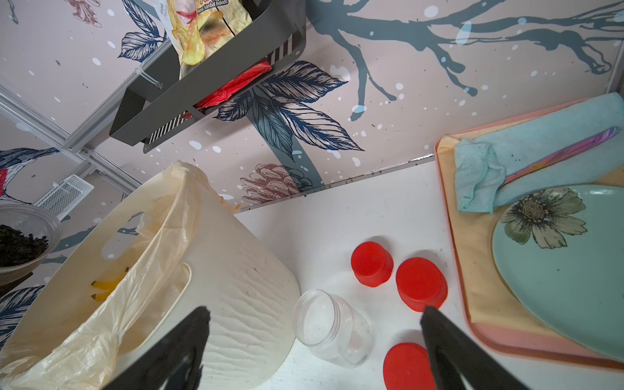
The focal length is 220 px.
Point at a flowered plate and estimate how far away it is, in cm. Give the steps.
Location: (557, 240)
Opposite edges: (558, 188), (558, 332)
Size in pixels = 332 − 188 = 144 px
Real size ≈ 18.3 cm
Depth = focal length × real size ÷ size in pixels = 220 × 18.3 ÷ 144 = 28.0 cm
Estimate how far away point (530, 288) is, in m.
0.270
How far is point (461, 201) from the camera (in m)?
0.371
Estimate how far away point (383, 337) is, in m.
0.331
